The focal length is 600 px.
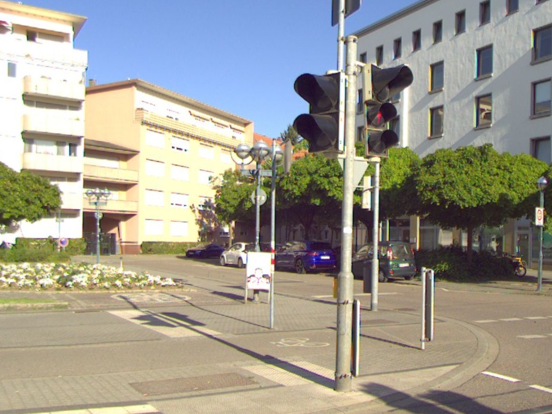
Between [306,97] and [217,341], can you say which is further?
[217,341]

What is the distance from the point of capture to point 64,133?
4885 cm

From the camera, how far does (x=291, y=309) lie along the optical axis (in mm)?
13379

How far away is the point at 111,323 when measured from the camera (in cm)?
1075

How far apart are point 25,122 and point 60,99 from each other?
12.7 ft

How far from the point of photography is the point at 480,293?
18.0 m

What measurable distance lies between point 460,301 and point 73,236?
38.8 m

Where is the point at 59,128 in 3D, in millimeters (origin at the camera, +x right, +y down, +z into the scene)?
(-16505, -5739, 47230)

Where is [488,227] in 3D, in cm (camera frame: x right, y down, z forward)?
(1350, 127, 3770)

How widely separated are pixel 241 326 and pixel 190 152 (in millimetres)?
55545

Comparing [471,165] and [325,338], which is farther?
[471,165]

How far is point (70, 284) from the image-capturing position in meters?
16.5

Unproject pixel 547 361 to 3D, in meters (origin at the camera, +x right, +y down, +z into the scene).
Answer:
(3.51, 1.91, 7.56)

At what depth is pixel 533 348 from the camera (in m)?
8.36

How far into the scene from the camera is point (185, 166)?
64.2 meters

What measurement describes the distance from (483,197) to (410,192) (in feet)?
13.0

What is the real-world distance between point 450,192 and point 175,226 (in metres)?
42.3

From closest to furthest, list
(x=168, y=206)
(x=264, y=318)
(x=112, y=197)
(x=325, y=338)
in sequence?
(x=325, y=338) < (x=264, y=318) < (x=112, y=197) < (x=168, y=206)

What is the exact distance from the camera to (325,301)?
15.0 meters

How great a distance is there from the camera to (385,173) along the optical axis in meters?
30.2

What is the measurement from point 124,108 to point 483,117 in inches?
1315

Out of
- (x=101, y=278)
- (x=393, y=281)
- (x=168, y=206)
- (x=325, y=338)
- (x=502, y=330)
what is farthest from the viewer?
(x=168, y=206)
